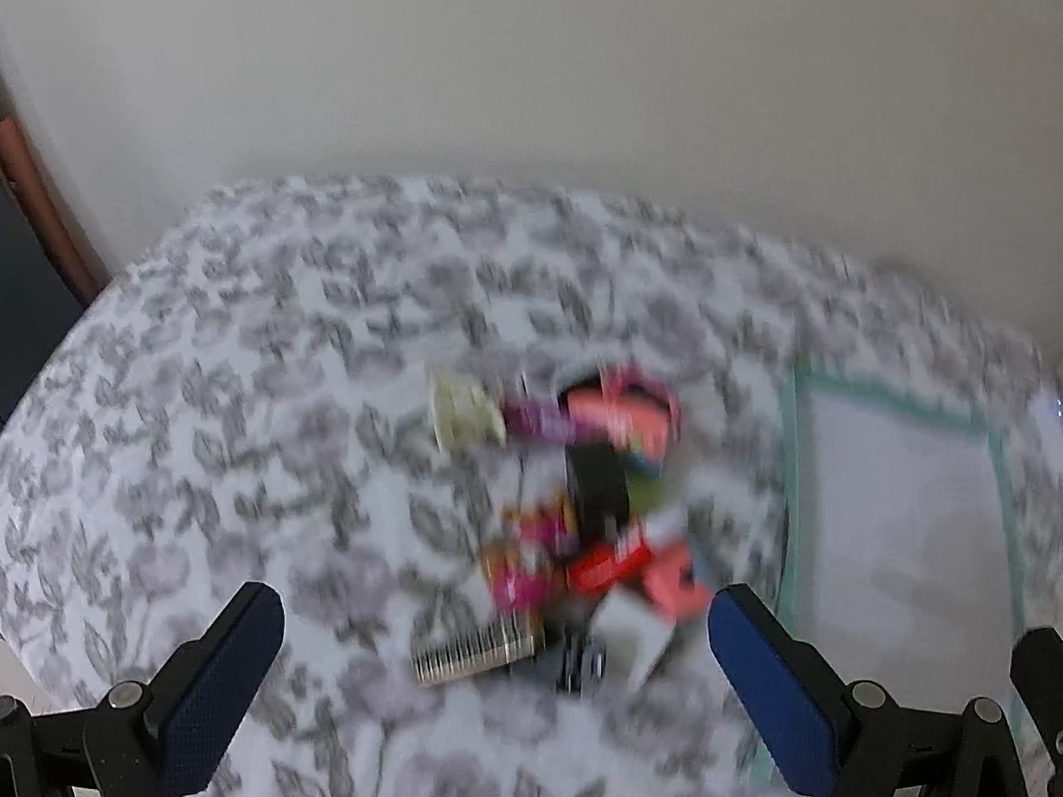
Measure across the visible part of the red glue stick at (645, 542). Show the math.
Actual size ≈ 7.8 cm
Opposite edges: (571, 590), (686, 516)
Size in the image = sqrt((686 - 571)^2 + (590 - 516)^2) = 137 px
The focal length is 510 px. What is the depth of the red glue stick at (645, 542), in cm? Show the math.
Depth = focal length * actual size / size in the image = 510 * 7.8 / 137 = 29.0 cm
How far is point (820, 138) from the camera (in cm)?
38.2
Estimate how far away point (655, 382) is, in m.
0.35
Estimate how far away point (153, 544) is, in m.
0.33
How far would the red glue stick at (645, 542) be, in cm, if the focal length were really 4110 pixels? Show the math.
Depth = focal length * actual size / size in the image = 4110 * 7.8 / 137 = 234.0 cm
